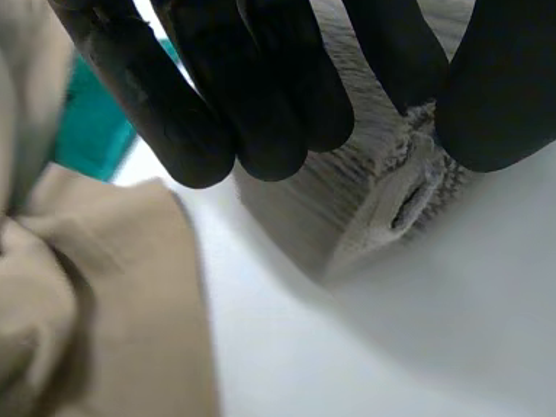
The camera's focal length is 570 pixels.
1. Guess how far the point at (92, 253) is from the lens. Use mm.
That's 207 millimeters.
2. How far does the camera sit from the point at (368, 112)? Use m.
About 0.177 meters from the camera.
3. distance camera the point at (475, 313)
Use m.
Maybe 0.125 meters.
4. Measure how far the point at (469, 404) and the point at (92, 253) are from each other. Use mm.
Looks like 140 millimeters.
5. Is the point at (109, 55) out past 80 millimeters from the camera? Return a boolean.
true
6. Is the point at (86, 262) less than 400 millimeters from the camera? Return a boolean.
true
